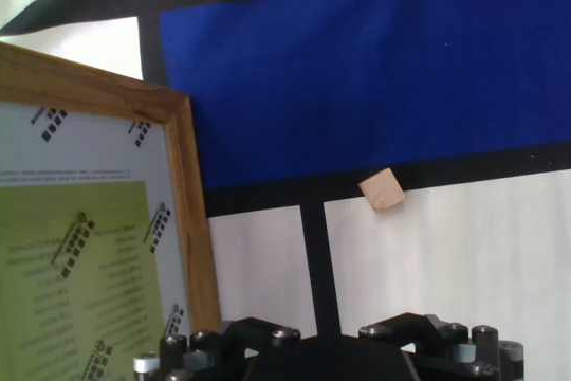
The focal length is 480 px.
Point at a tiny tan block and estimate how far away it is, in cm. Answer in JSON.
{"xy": [381, 188], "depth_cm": 40.1}
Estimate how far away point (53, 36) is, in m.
0.416
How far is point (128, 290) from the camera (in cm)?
32.9
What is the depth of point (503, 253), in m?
0.428
